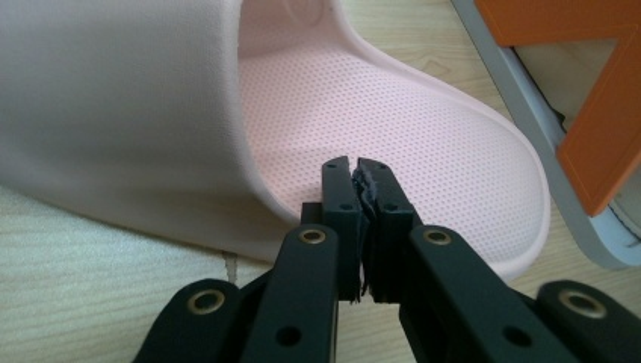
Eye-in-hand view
Of the spot at pixel (38,324) and the spot at pixel (191,297), nearest the camera position is the spot at pixel (191,297).
Relative to the camera, the spot at pixel (398,194) sits at a depth of 8 centimeters.
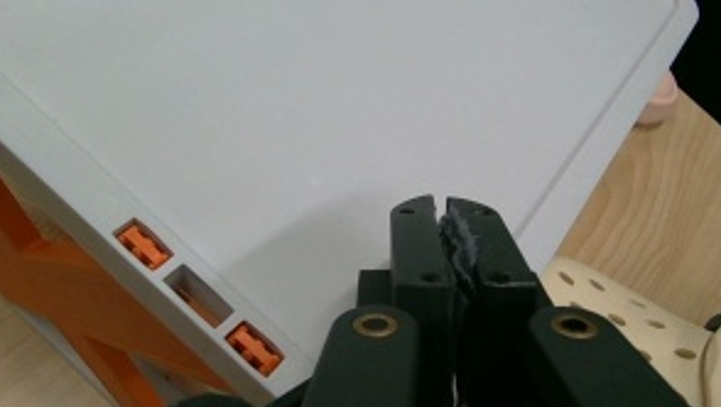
Of the spot at pixel (40,77) and the spot at pixel (611,378), nearest the camera position is the spot at pixel (611,378).
Relative to the camera, the spot at pixel (709,143) sits at a depth of 49 centimeters.
